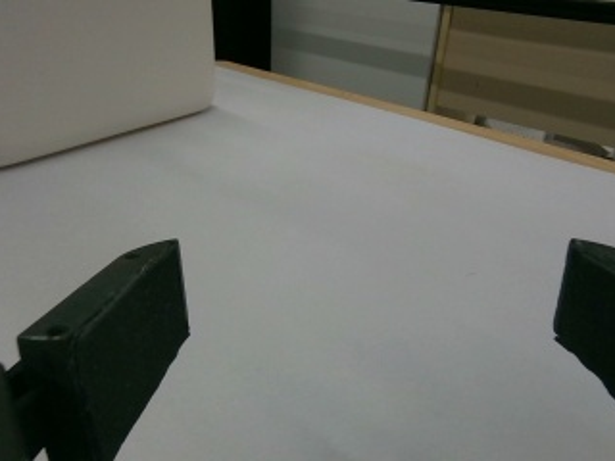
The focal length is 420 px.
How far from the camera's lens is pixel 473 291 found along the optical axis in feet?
0.735

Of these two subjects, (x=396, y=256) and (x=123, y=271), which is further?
(x=396, y=256)

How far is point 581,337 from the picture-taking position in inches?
3.20

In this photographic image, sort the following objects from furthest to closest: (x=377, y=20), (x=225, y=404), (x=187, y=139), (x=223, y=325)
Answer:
1. (x=377, y=20)
2. (x=187, y=139)
3. (x=223, y=325)
4. (x=225, y=404)

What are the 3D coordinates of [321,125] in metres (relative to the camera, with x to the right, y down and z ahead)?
(0.016, -0.109, 0.434)

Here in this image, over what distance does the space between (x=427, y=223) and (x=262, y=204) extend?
0.116 metres

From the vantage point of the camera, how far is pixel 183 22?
387 mm

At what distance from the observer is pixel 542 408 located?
0.539 ft

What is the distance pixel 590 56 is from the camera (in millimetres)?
1140

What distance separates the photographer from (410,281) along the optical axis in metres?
0.230

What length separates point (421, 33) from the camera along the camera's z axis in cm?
138.6

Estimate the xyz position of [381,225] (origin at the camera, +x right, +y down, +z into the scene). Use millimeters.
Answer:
(50, -3, 277)

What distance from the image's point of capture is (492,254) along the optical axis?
9.93 inches

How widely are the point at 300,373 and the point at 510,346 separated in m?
0.099

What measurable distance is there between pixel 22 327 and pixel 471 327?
0.211 m

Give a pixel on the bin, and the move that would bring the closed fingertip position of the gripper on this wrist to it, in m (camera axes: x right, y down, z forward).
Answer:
[62,77], offset (-0.202, -0.123, 0.217)

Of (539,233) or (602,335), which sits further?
(539,233)

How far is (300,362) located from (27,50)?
294 millimetres
